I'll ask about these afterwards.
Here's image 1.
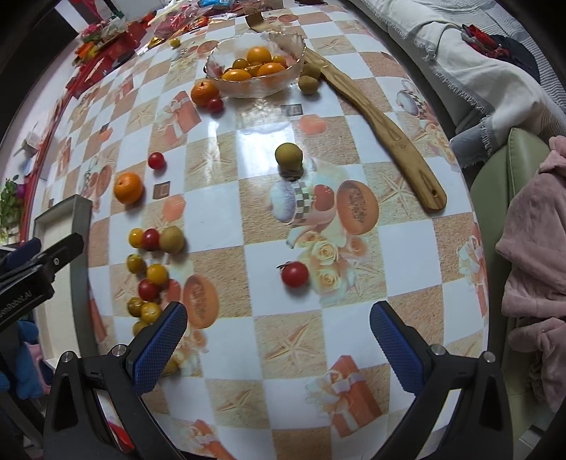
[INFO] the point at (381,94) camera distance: 203 mm.
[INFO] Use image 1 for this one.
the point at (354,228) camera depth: 191 mm.
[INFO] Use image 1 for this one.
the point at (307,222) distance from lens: 197 mm.
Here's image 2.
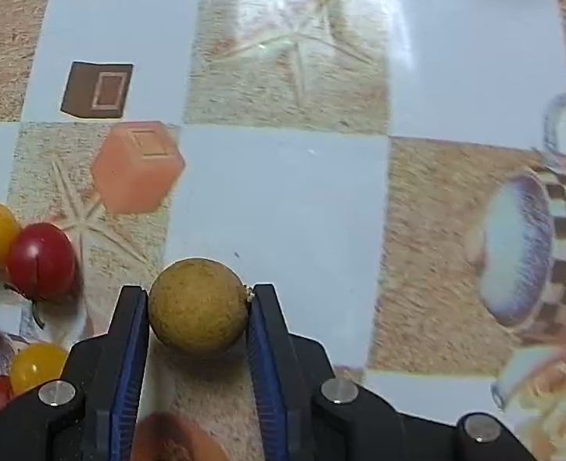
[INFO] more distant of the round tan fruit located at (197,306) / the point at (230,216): The point at (230,216).
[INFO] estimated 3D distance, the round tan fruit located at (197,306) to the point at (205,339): 8 mm.
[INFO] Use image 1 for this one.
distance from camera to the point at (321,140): 208 mm.
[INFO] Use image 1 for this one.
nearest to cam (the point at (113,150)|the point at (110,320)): The point at (110,320).
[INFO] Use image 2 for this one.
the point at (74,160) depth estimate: 147 mm.
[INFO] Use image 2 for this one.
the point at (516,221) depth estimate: 131 mm.
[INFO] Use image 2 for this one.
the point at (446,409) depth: 129 mm.
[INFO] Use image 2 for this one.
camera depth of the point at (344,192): 137 mm.
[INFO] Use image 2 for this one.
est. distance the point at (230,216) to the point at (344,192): 34 mm.
